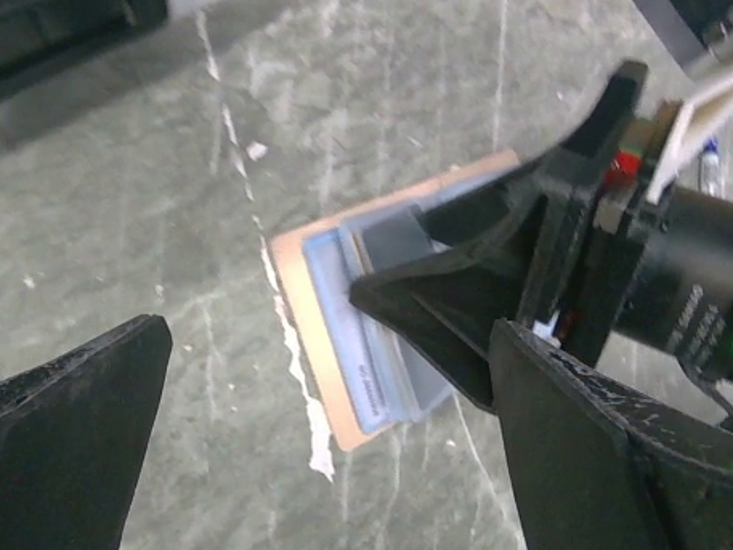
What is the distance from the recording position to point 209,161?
261 mm

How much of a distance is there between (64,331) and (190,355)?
0.160 ft

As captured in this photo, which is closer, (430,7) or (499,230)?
(499,230)

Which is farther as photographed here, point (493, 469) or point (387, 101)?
point (493, 469)

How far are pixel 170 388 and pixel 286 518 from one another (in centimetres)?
7.9

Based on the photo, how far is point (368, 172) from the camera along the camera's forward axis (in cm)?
30.3

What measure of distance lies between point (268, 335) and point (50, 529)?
171 mm

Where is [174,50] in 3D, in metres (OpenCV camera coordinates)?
(-0.079, -0.093, 0.254)

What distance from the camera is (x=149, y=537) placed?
0.804 feet

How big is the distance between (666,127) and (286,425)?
189mm

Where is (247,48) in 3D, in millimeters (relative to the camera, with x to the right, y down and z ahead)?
(-52, -99, 272)

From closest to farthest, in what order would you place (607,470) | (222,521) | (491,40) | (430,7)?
(607,470), (222,521), (430,7), (491,40)

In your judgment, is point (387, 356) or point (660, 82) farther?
point (660, 82)

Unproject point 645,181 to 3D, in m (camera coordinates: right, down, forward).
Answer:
(0.082, -0.027, 0.185)

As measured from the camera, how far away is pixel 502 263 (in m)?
0.21

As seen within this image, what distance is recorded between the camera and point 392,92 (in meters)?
0.31

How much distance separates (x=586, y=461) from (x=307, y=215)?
204 mm

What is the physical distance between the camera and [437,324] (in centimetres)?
25.1

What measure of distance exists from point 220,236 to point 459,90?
6.16 inches

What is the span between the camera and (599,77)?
39.7 cm

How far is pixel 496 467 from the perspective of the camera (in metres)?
0.34

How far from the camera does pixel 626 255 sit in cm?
19.0

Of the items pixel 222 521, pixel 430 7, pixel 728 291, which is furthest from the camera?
pixel 430 7
